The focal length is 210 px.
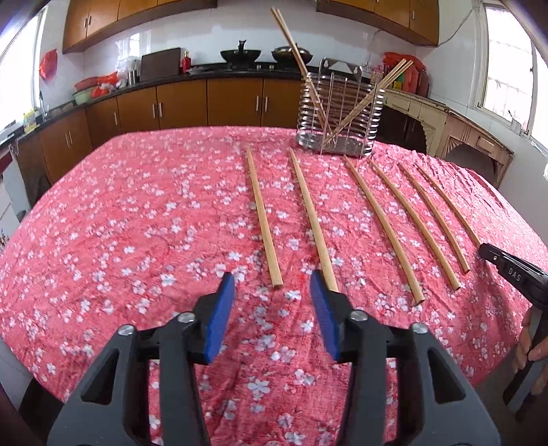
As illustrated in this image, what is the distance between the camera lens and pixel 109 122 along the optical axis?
1167 mm

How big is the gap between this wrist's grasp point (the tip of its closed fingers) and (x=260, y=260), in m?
0.028

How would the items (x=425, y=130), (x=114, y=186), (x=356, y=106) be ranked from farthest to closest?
1. (x=425, y=130)
2. (x=356, y=106)
3. (x=114, y=186)

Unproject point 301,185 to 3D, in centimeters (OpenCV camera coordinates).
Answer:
(3.2, -4.3, 23.7)

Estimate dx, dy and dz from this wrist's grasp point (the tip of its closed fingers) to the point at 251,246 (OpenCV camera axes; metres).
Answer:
(-0.017, -0.016, 0.035)

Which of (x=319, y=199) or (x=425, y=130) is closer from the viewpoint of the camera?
(x=319, y=199)

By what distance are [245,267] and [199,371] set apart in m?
0.080

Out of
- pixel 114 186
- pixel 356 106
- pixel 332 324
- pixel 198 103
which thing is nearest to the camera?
pixel 332 324

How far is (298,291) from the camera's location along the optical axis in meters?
0.137

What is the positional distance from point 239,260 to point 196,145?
0.864 feet

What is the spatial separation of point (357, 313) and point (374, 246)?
0.117 meters

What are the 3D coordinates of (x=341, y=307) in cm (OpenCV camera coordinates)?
(2.9, 3.6, 8.1)

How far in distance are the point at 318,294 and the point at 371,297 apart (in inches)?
2.50

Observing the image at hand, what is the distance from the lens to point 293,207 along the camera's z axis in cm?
21.1

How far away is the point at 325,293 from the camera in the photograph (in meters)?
0.092

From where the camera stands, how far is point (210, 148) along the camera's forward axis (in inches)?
12.63

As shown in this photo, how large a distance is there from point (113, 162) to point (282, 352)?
377 mm

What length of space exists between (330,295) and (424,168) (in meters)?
0.445

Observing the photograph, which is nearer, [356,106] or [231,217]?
[231,217]

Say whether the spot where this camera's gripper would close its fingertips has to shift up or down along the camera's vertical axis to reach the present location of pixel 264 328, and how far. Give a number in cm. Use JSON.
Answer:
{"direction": "down", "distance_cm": 2.8}

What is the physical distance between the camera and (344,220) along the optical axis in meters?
0.202

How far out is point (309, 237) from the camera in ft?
0.587

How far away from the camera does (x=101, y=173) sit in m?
0.252

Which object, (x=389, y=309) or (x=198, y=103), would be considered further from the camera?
(x=198, y=103)

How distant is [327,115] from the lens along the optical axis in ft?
0.993

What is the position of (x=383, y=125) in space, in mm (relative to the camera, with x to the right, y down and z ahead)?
(803, -713, 1281)

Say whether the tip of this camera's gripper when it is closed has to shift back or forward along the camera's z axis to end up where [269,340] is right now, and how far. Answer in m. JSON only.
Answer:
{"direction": "back", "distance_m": 0.021}
